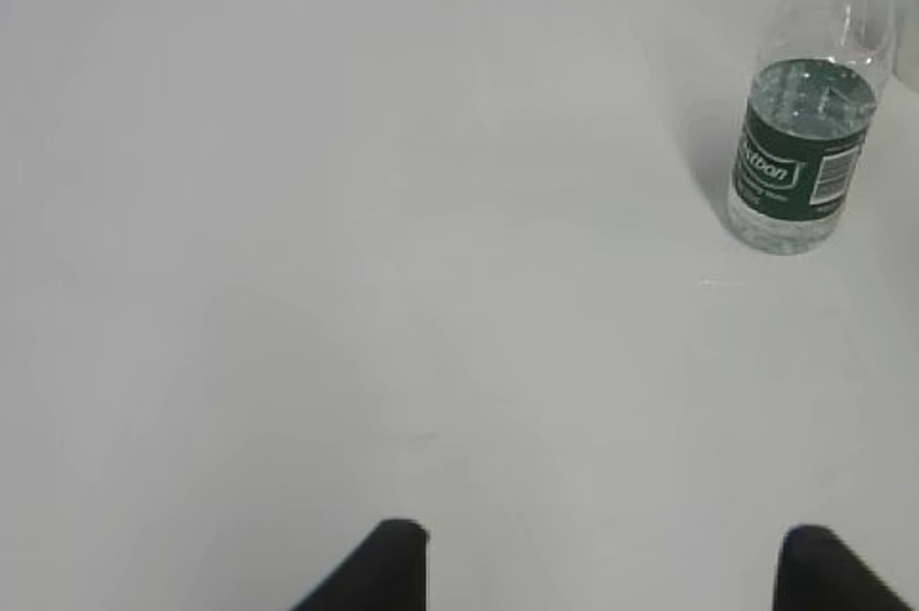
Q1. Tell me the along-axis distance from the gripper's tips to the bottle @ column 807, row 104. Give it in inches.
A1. about 12.2 inches

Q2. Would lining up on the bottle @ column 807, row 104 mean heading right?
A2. yep

